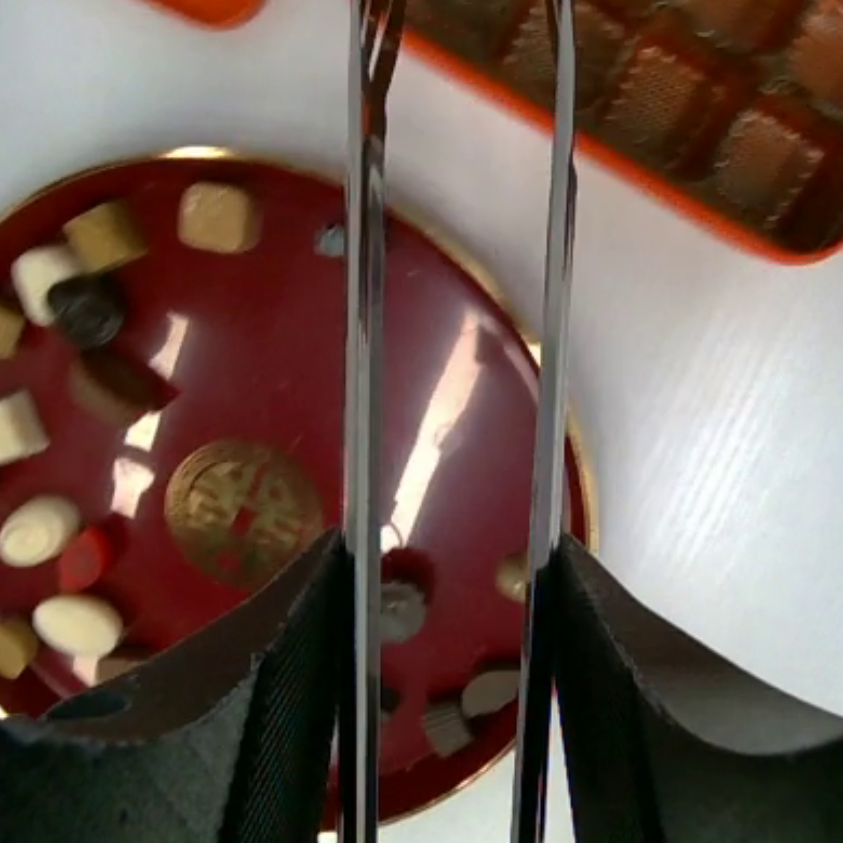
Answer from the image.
If the plate near (236, 331) were shoved to the left across the picture, would it head toward the edge or the middle?
Answer: the edge
To protect a centred gripper from the orange gridded tray near (766, 65), on which side should a bumper pad go, right or left?
Answer: right
